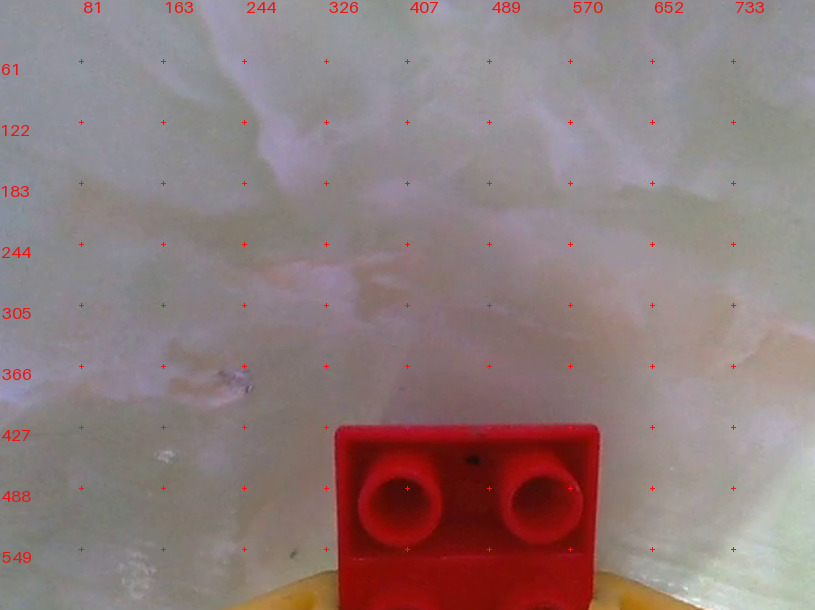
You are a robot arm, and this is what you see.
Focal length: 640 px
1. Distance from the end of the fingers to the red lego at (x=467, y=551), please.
2.0 centimeters
